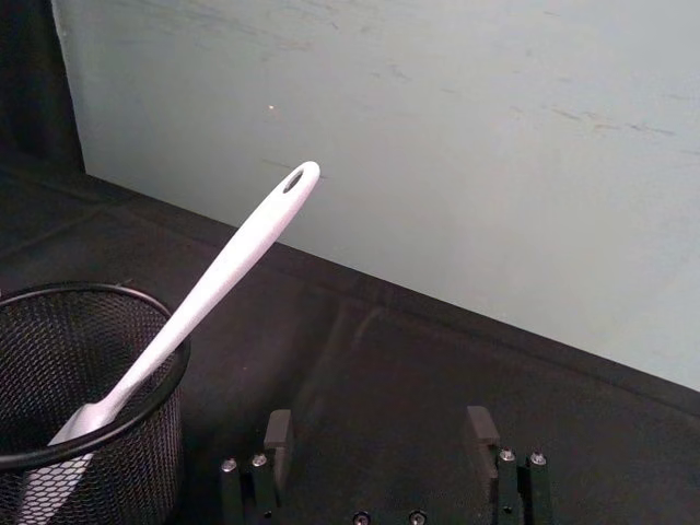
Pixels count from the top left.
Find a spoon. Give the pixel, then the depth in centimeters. (231, 268), 15.9 cm
